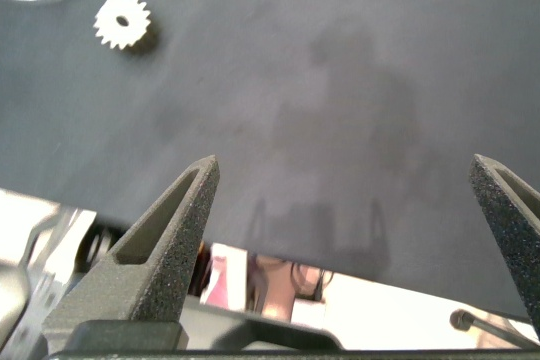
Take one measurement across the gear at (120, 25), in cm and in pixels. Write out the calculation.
True size ~ 4.5 cm
Edges: (94, 25), (149, 25)
Size in the image = 149 - 94 = 55 px
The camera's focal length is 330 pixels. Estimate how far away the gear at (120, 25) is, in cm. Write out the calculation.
Distance = focal length * true size / size in the image = 330 * 4.5 / 55 = 27.0 cm
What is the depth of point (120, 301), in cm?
6.6
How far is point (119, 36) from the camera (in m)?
0.270
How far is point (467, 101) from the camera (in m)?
0.310
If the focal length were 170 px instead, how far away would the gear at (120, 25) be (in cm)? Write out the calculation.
Distance = focal length * true size / size in the image = 170 * 4.5 / 55 = 13.9 cm
